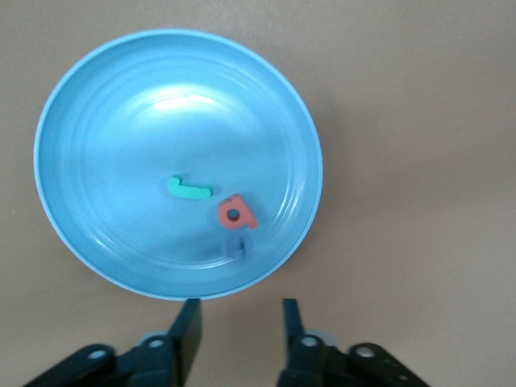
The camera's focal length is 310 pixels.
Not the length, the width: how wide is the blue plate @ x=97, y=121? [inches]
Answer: 7.7 inches
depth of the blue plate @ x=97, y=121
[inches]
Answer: 8.7 inches
